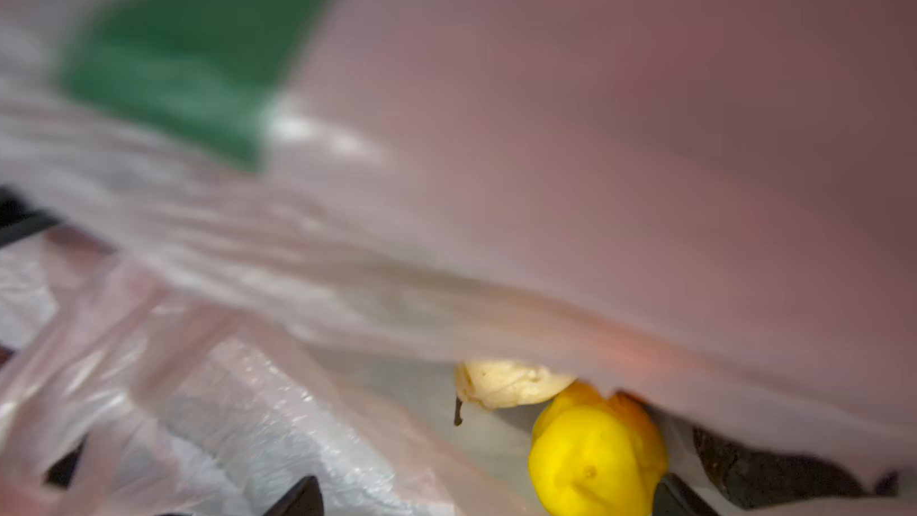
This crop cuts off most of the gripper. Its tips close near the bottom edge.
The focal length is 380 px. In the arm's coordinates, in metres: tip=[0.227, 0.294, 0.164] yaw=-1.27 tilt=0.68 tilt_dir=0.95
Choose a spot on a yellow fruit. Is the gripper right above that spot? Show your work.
Yellow fruit: pixel (596, 461)
Going straight down, the gripper lands at: (562, 410)
Error right in the image: about 0.014 m
Error up in the image: about -0.018 m
Image right, in the arm's axes = (cos(yaw), sin(yaw)) = (cos(-1.27), sin(-1.27)) = (0.296, -0.955)
Image up, in the arm's axes = (-sin(yaw), cos(yaw)) = (0.955, 0.296)
Move = error right * image right + error up * image up = 0.014 * (0.296, -0.955) + (-0.018) * (0.955, 0.296) = (-0.013, -0.019) m
Target = tip + move = (0.227, 0.294) + (-0.013, -0.019) = (0.214, 0.275) m
Length of the move = sqrt((-0.013)^2 + (-0.019)^2) = 0.023 m
Lined up (within 0.02 m)? 0.023 >= 0.02, so no
